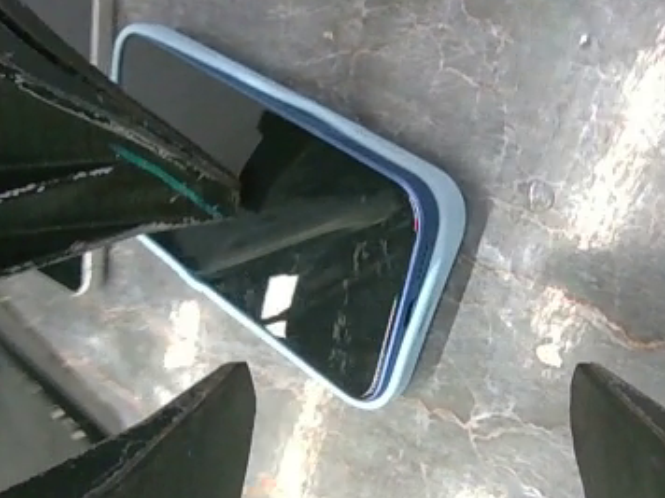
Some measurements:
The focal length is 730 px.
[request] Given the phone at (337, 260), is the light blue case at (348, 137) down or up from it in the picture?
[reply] up
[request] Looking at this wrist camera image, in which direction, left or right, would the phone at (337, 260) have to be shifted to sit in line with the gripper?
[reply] right
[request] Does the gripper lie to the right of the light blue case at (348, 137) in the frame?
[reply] yes
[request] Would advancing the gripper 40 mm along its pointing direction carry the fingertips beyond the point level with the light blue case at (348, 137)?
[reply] no
